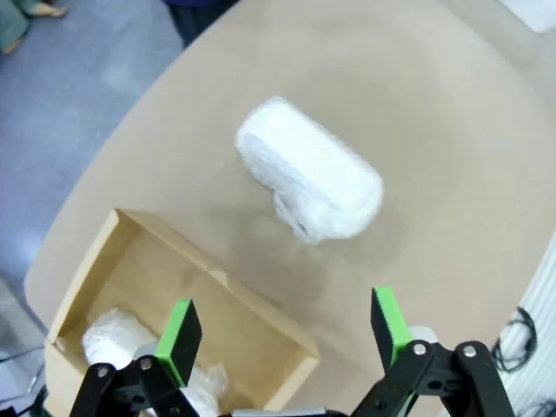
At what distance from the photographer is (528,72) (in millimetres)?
380

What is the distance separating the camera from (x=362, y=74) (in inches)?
14.83

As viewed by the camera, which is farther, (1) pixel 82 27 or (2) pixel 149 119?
(1) pixel 82 27

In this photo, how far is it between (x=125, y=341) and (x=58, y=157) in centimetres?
145.6

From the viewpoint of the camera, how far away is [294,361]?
30.8cm

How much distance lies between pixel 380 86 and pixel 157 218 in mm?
325

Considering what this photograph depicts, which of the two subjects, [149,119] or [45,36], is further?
[45,36]

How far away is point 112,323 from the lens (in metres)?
0.299

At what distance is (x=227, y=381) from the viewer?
345 millimetres

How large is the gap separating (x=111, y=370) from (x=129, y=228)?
263mm

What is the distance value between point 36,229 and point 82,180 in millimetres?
1347

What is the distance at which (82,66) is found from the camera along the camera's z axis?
134.6 centimetres

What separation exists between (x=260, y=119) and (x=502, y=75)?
40.2 centimetres

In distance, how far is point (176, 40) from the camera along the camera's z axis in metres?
1.348

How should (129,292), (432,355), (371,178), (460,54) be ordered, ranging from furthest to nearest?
(460,54) → (129,292) → (371,178) → (432,355)

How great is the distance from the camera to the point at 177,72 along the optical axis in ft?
1.235

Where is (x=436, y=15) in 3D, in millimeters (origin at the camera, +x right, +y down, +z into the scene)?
(244, -312, 384)

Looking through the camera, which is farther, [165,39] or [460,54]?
[165,39]

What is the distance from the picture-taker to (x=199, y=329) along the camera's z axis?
0.138 m

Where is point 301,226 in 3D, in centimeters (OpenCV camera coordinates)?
(2.0, 1.2, 32.0)

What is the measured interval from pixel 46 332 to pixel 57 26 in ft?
5.949

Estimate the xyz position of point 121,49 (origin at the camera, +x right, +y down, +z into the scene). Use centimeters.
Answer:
(-83.8, -86.3, 134.9)

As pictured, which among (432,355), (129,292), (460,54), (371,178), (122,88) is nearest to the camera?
(432,355)
